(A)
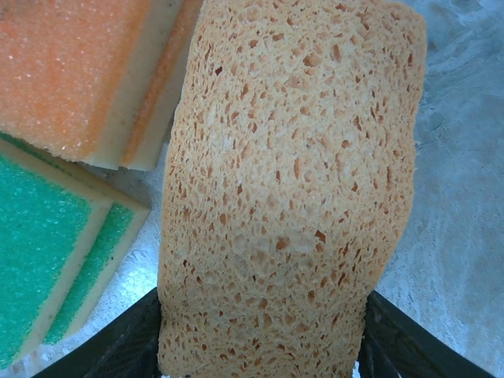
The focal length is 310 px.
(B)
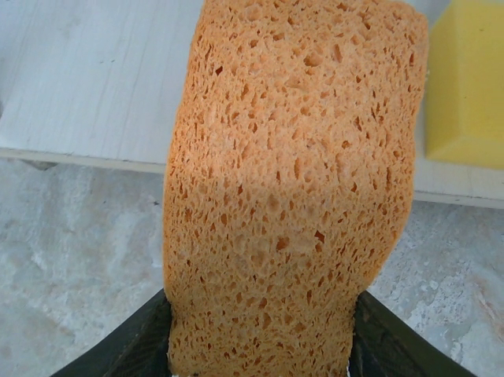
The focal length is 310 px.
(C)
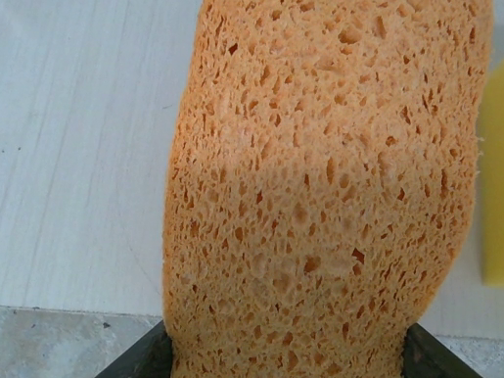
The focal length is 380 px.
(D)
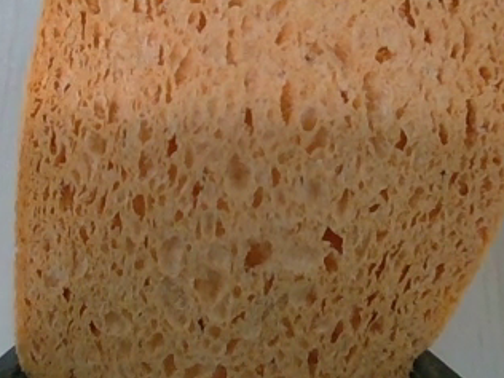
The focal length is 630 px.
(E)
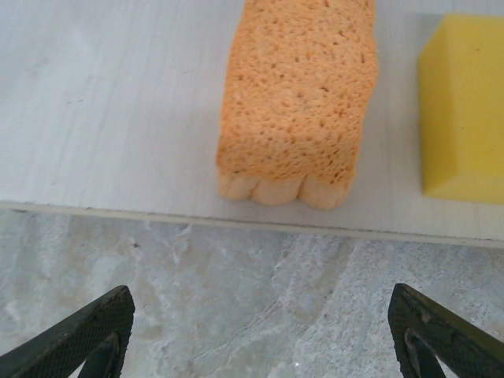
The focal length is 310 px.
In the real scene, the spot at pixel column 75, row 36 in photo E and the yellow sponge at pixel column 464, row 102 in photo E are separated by 213 millimeters, point to point.
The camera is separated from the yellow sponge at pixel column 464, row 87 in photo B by 150 millimeters.
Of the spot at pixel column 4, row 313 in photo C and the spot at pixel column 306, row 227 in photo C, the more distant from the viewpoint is the spot at pixel column 4, row 313 in photo C.
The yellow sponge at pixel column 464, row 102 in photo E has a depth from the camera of 132 millimeters.
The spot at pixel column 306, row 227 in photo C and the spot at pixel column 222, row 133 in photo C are 25 millimeters apart.
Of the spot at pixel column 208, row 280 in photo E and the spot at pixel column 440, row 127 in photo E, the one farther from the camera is the spot at pixel column 208, row 280 in photo E.
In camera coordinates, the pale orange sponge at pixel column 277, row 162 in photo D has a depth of 75 millimeters.
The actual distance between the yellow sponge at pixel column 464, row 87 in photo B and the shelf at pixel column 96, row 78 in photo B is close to 197 millimeters.
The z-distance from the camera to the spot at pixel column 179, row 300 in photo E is 198 millimeters.
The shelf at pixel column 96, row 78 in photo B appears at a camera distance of 175 millimeters.
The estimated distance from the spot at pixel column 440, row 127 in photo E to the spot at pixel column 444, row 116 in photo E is 5 millimeters.
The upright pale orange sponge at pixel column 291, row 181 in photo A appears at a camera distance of 73 millimeters.
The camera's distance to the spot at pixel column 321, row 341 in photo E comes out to 189 millimeters.
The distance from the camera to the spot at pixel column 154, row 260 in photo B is 213 millimeters.
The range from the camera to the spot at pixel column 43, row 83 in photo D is 76 millimeters.
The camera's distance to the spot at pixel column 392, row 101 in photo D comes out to 76 millimeters.
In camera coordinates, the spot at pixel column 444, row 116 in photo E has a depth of 139 millimeters.
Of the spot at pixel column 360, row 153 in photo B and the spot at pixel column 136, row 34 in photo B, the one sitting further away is the spot at pixel column 136, row 34 in photo B.
